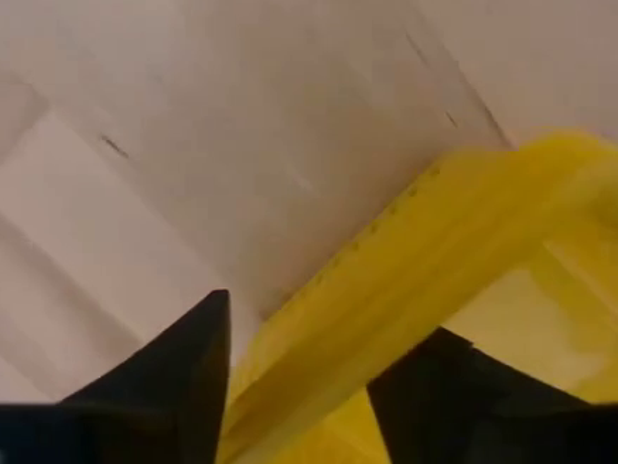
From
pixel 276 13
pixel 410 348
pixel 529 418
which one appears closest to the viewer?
pixel 529 418

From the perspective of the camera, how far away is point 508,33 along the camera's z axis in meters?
0.116

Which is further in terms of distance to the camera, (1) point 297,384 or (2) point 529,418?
(1) point 297,384

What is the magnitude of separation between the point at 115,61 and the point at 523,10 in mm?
101

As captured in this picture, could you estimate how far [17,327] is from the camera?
149 millimetres

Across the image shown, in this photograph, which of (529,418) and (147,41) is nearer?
(529,418)

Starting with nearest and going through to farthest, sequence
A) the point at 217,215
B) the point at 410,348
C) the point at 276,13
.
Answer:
the point at 410,348
the point at 276,13
the point at 217,215

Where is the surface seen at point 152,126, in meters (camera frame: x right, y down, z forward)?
(-0.043, -0.029, 0.122)

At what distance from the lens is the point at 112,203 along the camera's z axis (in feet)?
0.429

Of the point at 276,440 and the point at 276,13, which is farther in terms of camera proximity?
the point at 276,13

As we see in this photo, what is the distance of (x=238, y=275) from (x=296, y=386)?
5.7 cm

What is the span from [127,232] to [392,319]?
86 mm

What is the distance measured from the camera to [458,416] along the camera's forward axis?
65mm

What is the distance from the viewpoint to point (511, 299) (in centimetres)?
14.2

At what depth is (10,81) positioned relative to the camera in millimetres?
115

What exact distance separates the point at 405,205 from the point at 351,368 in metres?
0.056

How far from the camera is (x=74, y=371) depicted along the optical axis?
0.158 metres

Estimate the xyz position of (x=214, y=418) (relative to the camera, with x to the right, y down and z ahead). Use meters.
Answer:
(-0.017, 0.034, 0.082)

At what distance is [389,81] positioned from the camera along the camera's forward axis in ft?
0.391

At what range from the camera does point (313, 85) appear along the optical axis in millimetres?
119

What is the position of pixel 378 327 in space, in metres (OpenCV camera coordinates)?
(0.013, 0.018, 0.091)

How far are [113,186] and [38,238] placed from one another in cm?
3.2

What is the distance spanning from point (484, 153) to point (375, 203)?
31 millimetres
